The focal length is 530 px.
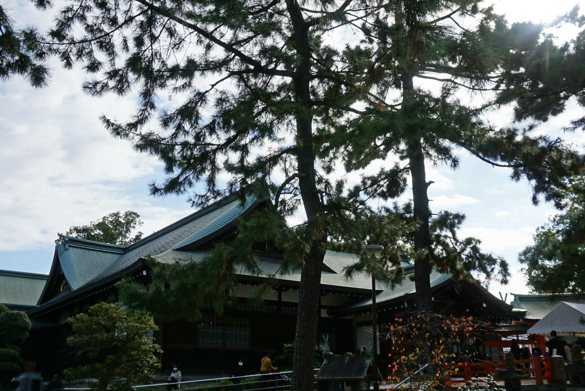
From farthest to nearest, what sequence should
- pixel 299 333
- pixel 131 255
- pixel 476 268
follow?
pixel 131 255
pixel 476 268
pixel 299 333

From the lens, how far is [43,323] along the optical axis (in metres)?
22.0

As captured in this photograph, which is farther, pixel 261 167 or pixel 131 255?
pixel 131 255

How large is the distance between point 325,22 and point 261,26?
146cm

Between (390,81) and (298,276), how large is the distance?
10.8 m

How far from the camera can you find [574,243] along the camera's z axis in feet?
34.4

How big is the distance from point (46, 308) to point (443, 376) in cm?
1542

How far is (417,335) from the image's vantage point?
47.5 feet

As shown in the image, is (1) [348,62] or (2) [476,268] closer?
(1) [348,62]

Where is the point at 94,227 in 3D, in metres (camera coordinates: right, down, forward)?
(-14.17, 2.26, 38.71)

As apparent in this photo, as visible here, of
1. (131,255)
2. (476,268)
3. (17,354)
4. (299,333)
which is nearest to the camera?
(299,333)

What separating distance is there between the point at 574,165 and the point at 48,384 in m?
17.1

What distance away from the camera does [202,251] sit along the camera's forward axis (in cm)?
1964

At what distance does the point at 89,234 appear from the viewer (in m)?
38.0

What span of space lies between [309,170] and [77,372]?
276 inches

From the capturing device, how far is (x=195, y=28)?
10138 millimetres

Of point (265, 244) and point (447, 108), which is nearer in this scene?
point (447, 108)

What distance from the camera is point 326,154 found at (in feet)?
35.2

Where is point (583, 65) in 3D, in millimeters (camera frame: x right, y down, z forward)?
(4733, -2117, 8432)

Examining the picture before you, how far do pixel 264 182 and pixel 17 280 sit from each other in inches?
980

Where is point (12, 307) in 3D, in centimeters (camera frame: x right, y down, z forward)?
(-1330, 532, 2590)

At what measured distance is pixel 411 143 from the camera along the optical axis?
8.45 meters

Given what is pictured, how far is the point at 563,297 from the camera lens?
1666cm
